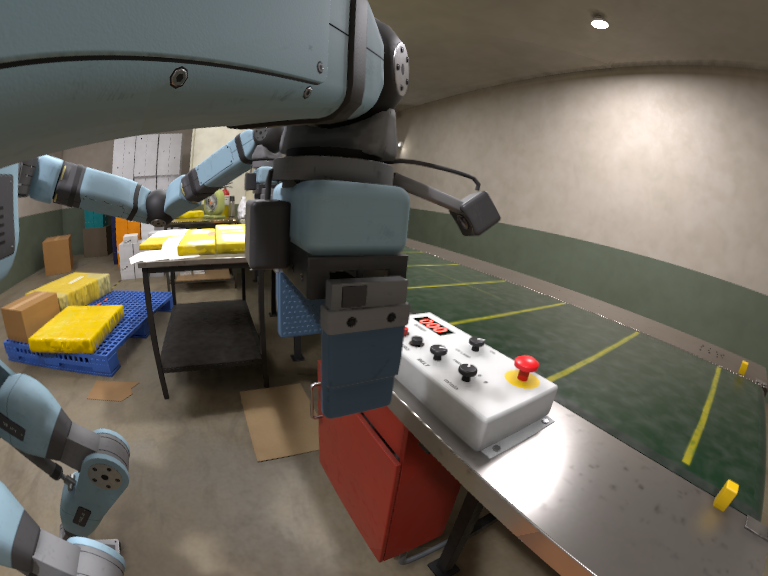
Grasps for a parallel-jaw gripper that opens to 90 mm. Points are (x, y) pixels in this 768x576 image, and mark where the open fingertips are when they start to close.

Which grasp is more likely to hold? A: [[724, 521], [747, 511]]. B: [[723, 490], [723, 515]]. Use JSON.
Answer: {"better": "B", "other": "misses"}

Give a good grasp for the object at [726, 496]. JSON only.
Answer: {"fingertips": [[708, 492], [734, 505]]}

